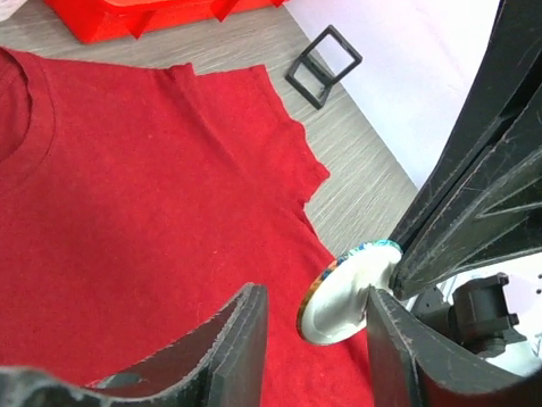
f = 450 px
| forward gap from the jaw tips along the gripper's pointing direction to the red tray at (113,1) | 33cm |
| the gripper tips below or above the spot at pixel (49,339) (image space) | above |
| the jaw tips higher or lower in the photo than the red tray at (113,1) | lower |
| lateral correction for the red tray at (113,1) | 18cm left |
